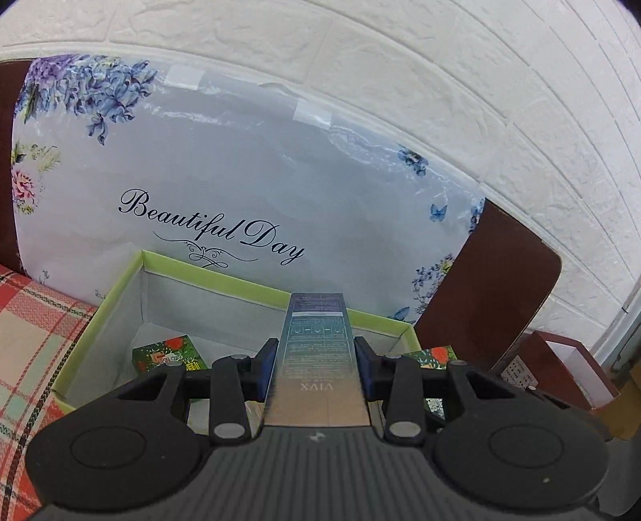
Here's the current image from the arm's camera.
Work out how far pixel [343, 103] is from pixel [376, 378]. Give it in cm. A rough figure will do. Roughly 22cm
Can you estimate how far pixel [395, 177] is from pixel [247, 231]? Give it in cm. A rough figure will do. Roughly 13cm
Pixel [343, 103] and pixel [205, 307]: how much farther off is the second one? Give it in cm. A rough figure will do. Roughly 5cm
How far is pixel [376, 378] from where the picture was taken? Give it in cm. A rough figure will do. Roughly 10cm
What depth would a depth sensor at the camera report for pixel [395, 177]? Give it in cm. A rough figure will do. Roughly 24cm
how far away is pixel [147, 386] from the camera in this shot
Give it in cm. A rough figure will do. Roughly 8cm
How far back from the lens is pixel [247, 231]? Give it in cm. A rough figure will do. Roughly 25cm
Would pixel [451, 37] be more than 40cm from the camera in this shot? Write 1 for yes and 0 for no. 0
